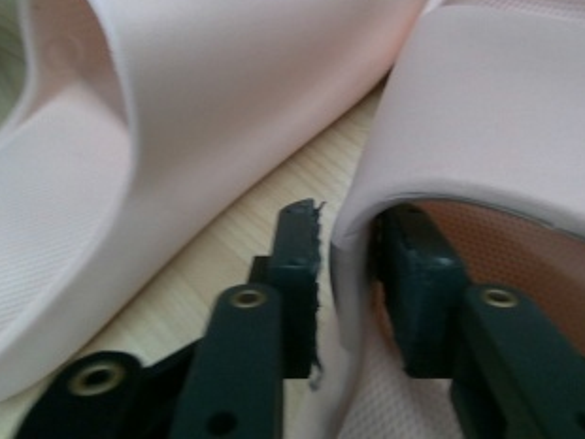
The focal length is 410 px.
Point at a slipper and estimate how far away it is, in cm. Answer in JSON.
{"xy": [187, 81], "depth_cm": 11.9}
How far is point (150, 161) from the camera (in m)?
0.128
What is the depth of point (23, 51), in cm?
23.2
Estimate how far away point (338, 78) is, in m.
0.155
